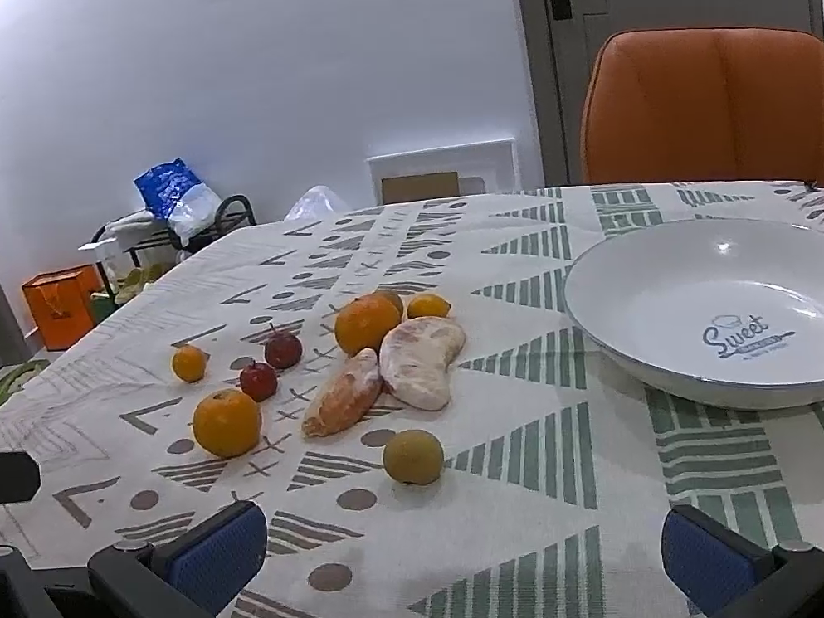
With zero at the image's left edge, would a horizontal ruler reading at the small tangerine at 188,363 exceed one at the small brownish round fruit at 412,454? Return JSON. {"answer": "no"}
To centre the small tangerine at 188,363 in the photo, should the camera be panned left or right? Return JSON. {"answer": "left"}
If you push the empty white plate at 738,309 toward the centre of the photo, on which side of it are you, right or left? Return JSON. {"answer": "right"}
If a radar at the camera scanned the scene, which of the small tangerine at 188,363 or the small brownish round fruit at 412,454 would give the shorter echo delay? Return JSON. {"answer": "the small brownish round fruit"}
